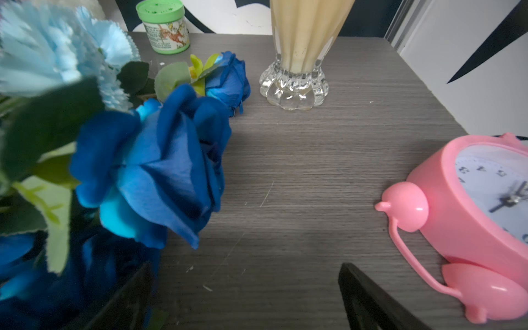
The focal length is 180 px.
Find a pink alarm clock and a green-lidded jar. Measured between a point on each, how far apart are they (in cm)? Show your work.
Pink alarm clock: at (461, 198), depth ≈ 11.9 cm
Green-lidded jar: at (162, 14), depth ≈ 26.3 cm
Offset across the image ≈ 34.6 cm
Depth offset = 26.3 − 11.9 = 14.4 cm
Distance = √(offset across the image² + depth offset²) = √(34.6² + 14.4²) = 37.5 cm
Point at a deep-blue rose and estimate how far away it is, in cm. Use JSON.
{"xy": [145, 165], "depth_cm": 7.4}
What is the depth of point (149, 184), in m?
0.073
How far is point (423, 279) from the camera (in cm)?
12.9
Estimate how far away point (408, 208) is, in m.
0.140
